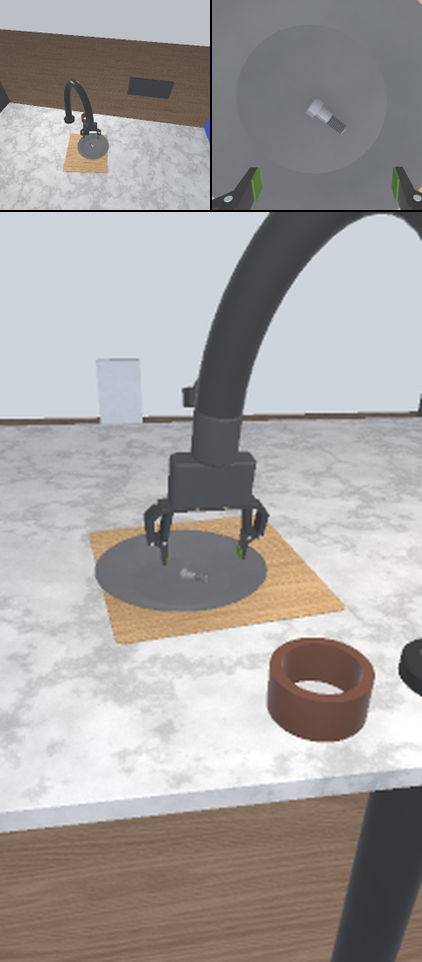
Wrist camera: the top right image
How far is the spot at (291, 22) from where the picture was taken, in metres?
It's about 0.207 m away.

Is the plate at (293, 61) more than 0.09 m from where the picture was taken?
yes

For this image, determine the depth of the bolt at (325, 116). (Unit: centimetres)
It's 20.7 cm away.

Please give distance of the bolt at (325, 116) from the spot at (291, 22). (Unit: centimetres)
It comes to 8.0 cm.

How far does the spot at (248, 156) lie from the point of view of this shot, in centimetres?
Maybe 23.4 cm.

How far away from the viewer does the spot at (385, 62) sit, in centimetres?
That's 20.2 cm.

